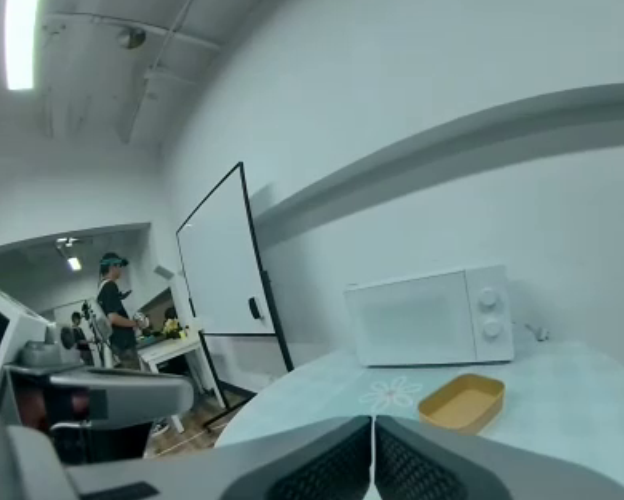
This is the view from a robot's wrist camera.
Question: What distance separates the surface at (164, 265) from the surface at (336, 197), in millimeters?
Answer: 2345 mm

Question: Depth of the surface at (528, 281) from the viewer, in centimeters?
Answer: 60.9 cm

